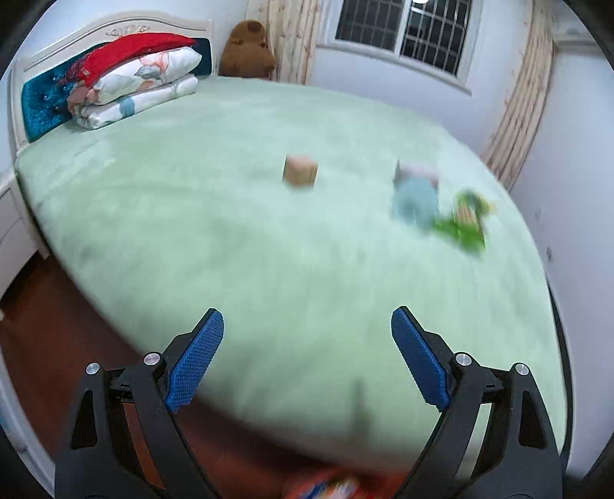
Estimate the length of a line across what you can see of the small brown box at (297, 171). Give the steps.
True size ≈ 4.6 cm
Endpoints: (283, 169), (316, 174)
Size in pixels = √((316 − 283)² + (174 − 169)²) = 33 px
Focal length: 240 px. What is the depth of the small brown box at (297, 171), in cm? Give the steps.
Distance = focal length × true size / size in pixels = 240 × 4.6 / 33 = 33.5 cm
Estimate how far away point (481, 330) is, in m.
0.172
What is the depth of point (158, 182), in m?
0.281
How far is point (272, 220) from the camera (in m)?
0.247
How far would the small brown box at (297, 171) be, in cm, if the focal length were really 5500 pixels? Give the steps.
Distance = focal length × true size / size in pixels = 5500 × 4.6 / 33 = 766.7 cm
